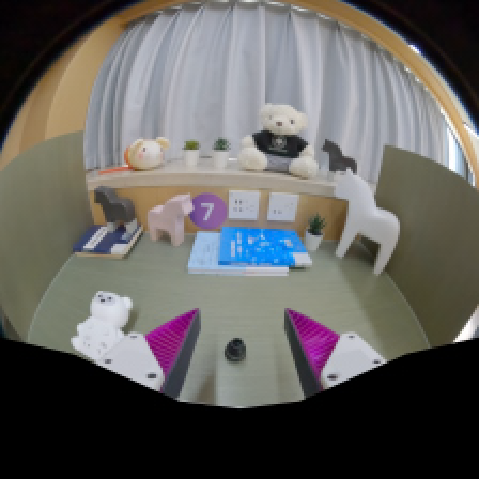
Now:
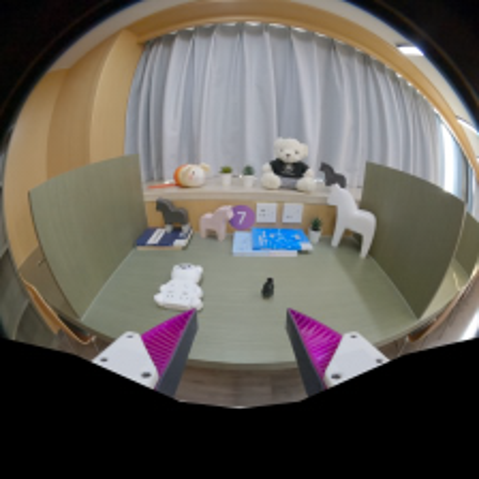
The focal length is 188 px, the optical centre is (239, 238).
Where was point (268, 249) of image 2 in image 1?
[243, 263]
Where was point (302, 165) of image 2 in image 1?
[299, 141]
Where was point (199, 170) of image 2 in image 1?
[155, 145]
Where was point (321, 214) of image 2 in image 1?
[324, 211]
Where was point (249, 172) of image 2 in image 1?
[221, 146]
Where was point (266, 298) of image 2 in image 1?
[232, 362]
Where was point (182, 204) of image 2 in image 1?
[128, 193]
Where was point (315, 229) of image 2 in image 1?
[314, 233]
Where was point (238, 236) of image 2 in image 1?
[200, 240]
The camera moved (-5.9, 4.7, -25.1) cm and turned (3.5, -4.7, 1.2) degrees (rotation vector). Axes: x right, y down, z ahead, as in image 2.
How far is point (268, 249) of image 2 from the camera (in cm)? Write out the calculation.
In image 1: (243, 263)
Lens distortion: small
With the camera's turn undone = (243, 263) rotated by (-3.5, 4.7, -1.2) degrees = (259, 275)
Shift in y = 275 − 249 = 26 px
Pixels from centre = 275 − 238 = 37 px
Depth = (focal length × move down − pixels from centre × move ahead) ÷ shift = (188 × 4.7 − 37 × (-25.1)) ÷ 26 = (883.6 − (-928.7)) ÷ 26 = 1812.3 ÷ 26 = 69.7 cm
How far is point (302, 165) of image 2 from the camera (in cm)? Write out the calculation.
In image 1: (299, 141)
Lens distortion: too large to triangulate
Estimated depth ≈ 77.5 cm
